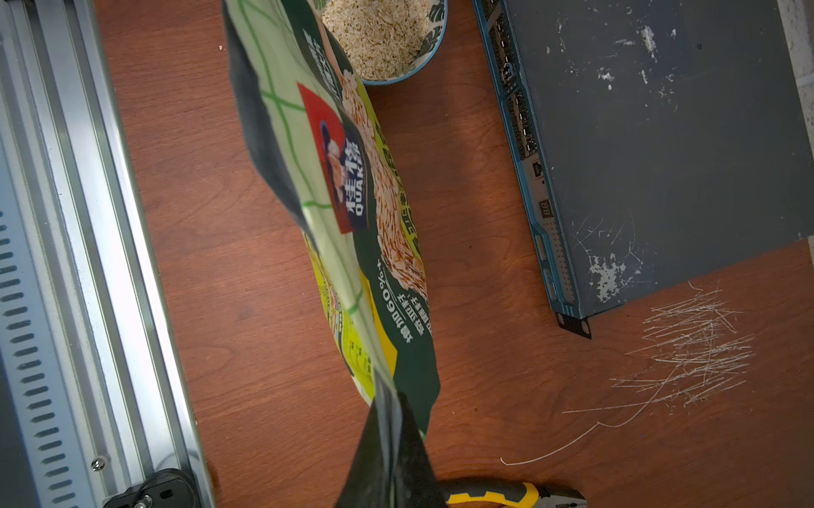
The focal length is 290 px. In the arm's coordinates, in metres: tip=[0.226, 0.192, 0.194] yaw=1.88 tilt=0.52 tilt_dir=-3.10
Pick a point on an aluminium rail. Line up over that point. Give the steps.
Aluminium rail: at (88, 264)
Going straight down, the gripper lands at: (365, 311)
Offset right in the image ≈ -0.243 m
Offset up in the image ≈ 0.041 m
Image right, in the arm's axes = (cos(yaw), sin(yaw)) = (cos(1.88), sin(1.88)) = (-0.304, 0.953)
Image up, in the arm's axes = (-sin(yaw), cos(yaw)) = (-0.953, -0.304)
Move = offset right × image right + offset up × image up = -0.243 × (-0.304, 0.953) + 0.041 × (-0.953, -0.304) = (0.035, -0.244) m
New position = tip + move = (0.226, 0.192) + (0.035, -0.244) = (0.261, -0.052) m
Distance to move = √(0.035² + (-0.244)²) = 0.246 m
Lined up to begin with (within 0.02 m)? 0.246 ≥ 0.02, so no
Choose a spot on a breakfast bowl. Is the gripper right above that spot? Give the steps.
Breakfast bowl: at (433, 40)
Going straight down, the gripper lands at: (365, 311)
Offset right in the image ≈ 0.050 m
Offset up in the image ≈ 0.219 m
Image right, in the arm's axes = (cos(yaw), sin(yaw)) = (cos(1.88), sin(1.88)) = (-0.304, 0.953)
Image up, in the arm's axes = (-sin(yaw), cos(yaw)) = (-0.953, -0.304)
Move = offset right × image right + offset up × image up = 0.050 × (-0.304, 0.953) + 0.219 × (-0.953, -0.304) = (-0.224, -0.019) m
New position = tip + move = (0.226, 0.192) + (-0.224, -0.019) = (0.002, 0.173) m
Distance to move = √((-0.224)² + (-0.019)²) = 0.225 m
Lined up (within 0.02 m)? 0.225 ≥ 0.02, so no
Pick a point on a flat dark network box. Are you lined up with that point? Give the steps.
Flat dark network box: at (659, 153)
Going straight down, the gripper lands at: (365, 311)
Offset right in the image ≈ 0.274 m
Offset up in the image ≈ 0.144 m
Image right, in the arm's axes = (cos(yaw), sin(yaw)) = (cos(1.88), sin(1.88)) = (-0.304, 0.953)
Image up, in the arm's axes = (-sin(yaw), cos(yaw)) = (-0.953, -0.304)
Move = offset right × image right + offset up × image up = 0.274 × (-0.304, 0.953) + 0.144 × (-0.953, -0.304) = (-0.221, 0.217) m
New position = tip + move = (0.226, 0.192) + (-0.221, 0.217) = (0.005, 0.409) m
Distance to move = √((-0.221)² + 0.217²) = 0.310 m
Lined up (within 0.02 m)? 0.310 ≥ 0.02, so no
